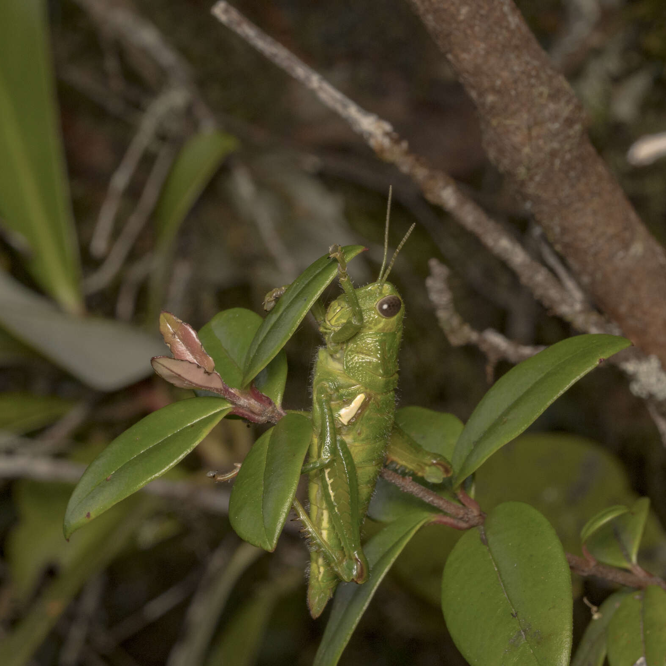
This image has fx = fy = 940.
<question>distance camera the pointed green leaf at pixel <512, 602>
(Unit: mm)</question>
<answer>85</answer>
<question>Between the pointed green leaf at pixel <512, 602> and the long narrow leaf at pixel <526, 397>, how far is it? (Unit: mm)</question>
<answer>20</answer>
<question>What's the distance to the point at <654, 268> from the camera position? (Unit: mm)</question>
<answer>107</answer>
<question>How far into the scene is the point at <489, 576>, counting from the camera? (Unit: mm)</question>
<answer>88</answer>
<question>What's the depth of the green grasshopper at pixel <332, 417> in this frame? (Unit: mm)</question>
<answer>98</answer>
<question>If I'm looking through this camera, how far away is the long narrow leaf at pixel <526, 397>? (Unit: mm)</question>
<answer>93</answer>
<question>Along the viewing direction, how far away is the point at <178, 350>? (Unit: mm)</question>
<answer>89</answer>
